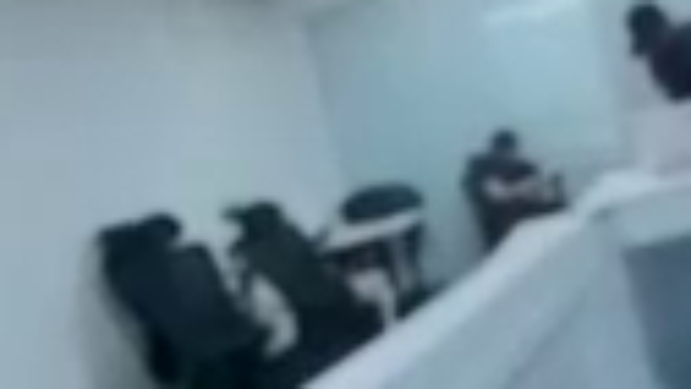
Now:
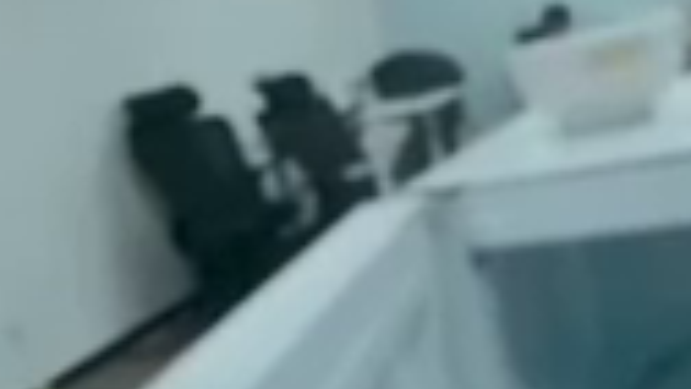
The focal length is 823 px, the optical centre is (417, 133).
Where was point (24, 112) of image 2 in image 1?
[5, 241]
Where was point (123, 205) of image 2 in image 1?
[102, 334]
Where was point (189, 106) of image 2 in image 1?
[169, 234]
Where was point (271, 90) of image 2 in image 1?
[244, 218]
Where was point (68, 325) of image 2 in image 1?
out of view
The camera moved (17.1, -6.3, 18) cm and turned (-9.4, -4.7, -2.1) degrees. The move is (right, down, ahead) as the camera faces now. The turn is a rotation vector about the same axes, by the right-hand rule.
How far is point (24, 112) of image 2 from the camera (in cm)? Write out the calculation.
Match in image 1: (5, 241)
Lens distortion: too large to triangulate
Estimated depth ≈ 341.0 cm
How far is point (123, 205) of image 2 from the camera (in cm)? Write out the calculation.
Match in image 1: (102, 334)
Lens distortion: too large to triangulate
Estimated depth ≈ 383.1 cm
